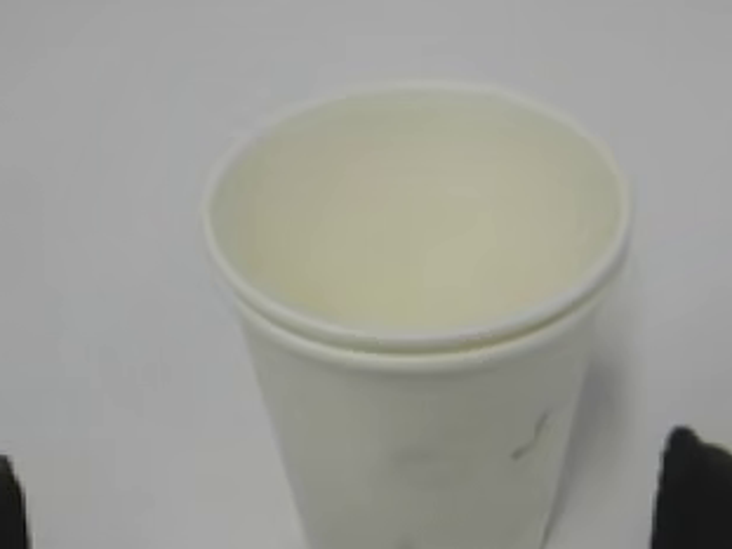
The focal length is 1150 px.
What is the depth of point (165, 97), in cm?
39.4
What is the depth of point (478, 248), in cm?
23.1
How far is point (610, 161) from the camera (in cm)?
20.1
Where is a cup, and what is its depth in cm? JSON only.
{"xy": [417, 241], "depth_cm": 23.4}
